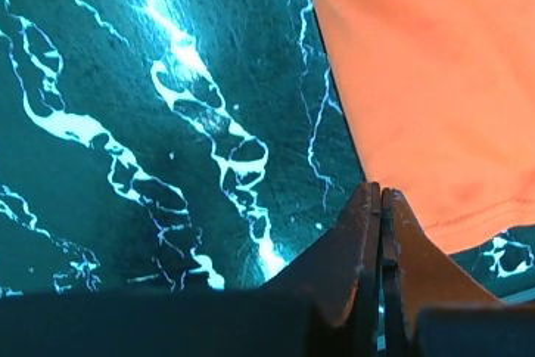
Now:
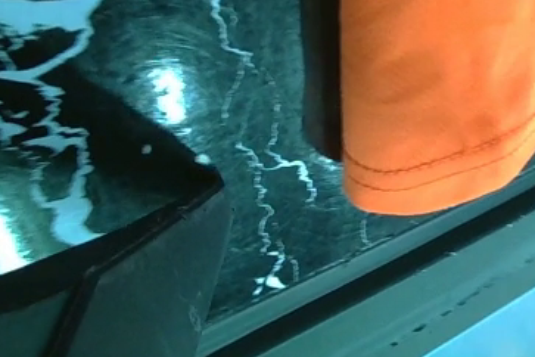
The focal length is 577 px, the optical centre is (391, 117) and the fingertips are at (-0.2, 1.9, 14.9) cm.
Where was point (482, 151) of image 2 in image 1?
[449, 225]
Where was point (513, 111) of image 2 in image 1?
[468, 204]
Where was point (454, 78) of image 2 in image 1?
[421, 187]
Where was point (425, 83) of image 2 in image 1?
[405, 188]
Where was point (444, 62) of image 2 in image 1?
[412, 179]
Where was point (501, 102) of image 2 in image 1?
[456, 198]
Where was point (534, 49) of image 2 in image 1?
[478, 171]
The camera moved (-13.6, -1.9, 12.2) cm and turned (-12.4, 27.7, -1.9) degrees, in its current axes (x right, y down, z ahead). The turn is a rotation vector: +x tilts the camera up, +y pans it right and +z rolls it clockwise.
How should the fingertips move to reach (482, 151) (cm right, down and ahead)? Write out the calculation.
Match in image 1: (449, 225)
Lens distortion: small
Corrected for the turn = (449, 225) rotated by (12.4, -27.7, 1.9) degrees = (157, 97)
Shift in x = 157 - 482 = -325 px
Pixels from centre = 157 - 391 = -234 px
Depth = (focal length · move right - pixels from centre · move ahead) / shift = (577 · (-13.6) - (-234) · 12.2) / (-325) = (-7847.2 - (-2854.8)) / (-325) = -4992.4 / (-325) = 15.4 cm
Right of the camera = (x - centre x) · depth / focal length = (482 - 391) · 15.4 / 577 = 2.4 cm
Down from the camera = (y - centre y) · depth / focal length = (151 - 117) · 15.4 / 577 = 0.9 cm
From the fingertips = (right, down, depth) - fingertips = (2.4, 0.9, 15.4) - (-0.2, 1.9, 14.9) = (2.6, -1.0, 0.5) cm
Is that point where the fingertips would close? maybe
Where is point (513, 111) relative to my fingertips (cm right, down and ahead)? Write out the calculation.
Match in image 1: (468, 204)
Lens distortion: small
Corrected for the turn = (468, 204) rotated by (12.4, -27.7, 1.9) degrees = (178, 75)
Shift in x = 178 - 513 = -335 px
Pixels from centre = 178 - 391 = -213 px
Depth = (focal length · move right - pixels from centre · move ahead) / shift = (577 · (-13.6) - (-213) · 12.2) / (-335) = (-7847.2 - (-2598.6)) / (-335) = -5248.6 / (-335) = 15.7 cm
Right of the camera = (x - centre x) · depth / focal length = (513 - 391) · 15.7 / 577 = 3.3 cm
Down from the camera = (y - centre y) · depth / focal length = (111 - 117) · 15.7 / 577 = -0.2 cm
From the fingertips = (right, down, depth) - fingertips = (3.3, -0.2, 15.7) - (-0.2, 1.9, 14.9) = (3.5, -2.1, 0.8) cm
Is that point where the fingertips would close? no
